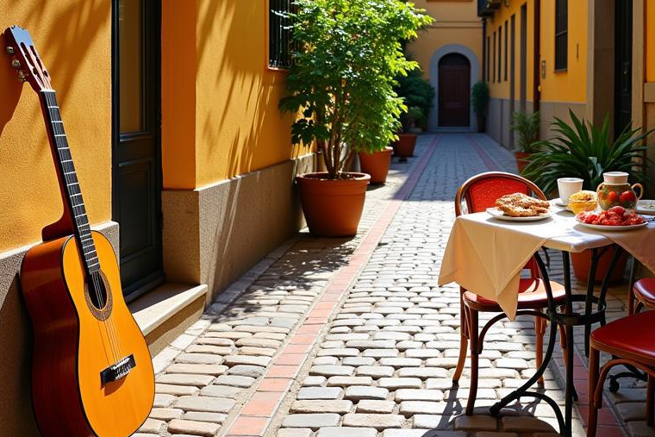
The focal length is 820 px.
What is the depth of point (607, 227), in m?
3.486
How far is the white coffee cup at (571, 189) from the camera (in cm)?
406.2
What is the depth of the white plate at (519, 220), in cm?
371.5
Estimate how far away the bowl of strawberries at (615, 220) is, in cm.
356.4
